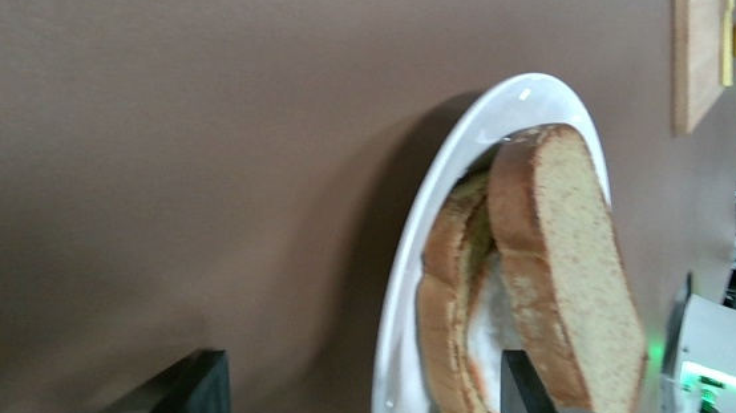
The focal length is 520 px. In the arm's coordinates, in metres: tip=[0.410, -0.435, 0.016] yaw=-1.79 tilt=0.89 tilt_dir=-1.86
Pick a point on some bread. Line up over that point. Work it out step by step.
Bread: at (574, 311)
Where the gripper would land: (365, 366)
Gap right in the image ~ 0.074 m
Gap up in the image ~ 0.002 m
Image right, in the arm's axes = (cos(yaw), sin(yaw)) = (cos(-1.79), sin(-1.79)) = (-0.217, -0.976)
Image up, in the arm's axes = (-sin(yaw), cos(yaw)) = (0.976, -0.217)
Move = gap right * image right + gap up * image up = 0.074 * (-0.217, -0.976) + 0.002 * (0.976, -0.217) = (-0.014, -0.073) m
New position = tip + move = (0.410, -0.435) + (-0.014, -0.073) = (0.396, -0.508) m
Distance to move = sqrt((-0.014)**2 + (-0.073)**2) = 0.074 m
Lined up before moving (within 0.02 m)? 0.074 >= 0.02, so no
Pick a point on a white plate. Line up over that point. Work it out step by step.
White plate: at (528, 100)
Where the gripper would land: (365, 366)
Gap right in the image ~ 0.103 m
Gap up in the image ~ 0.082 m
Image right, in the arm's axes = (cos(yaw), sin(yaw)) = (cos(-1.79), sin(-1.79)) = (-0.217, -0.976)
Image up, in the arm's axes = (-sin(yaw), cos(yaw)) = (0.976, -0.217)
Move = gap right * image right + gap up * image up = 0.103 * (-0.217, -0.976) + 0.082 * (0.976, -0.217) = (0.058, -0.118) m
New position = tip + move = (0.410, -0.435) + (0.058, -0.118) = (0.468, -0.553) m
Distance to move = sqrt(0.058**2 + (-0.118)**2) = 0.131 m
Lined up before moving (within 0.02 m)? 0.131 >= 0.02, so no
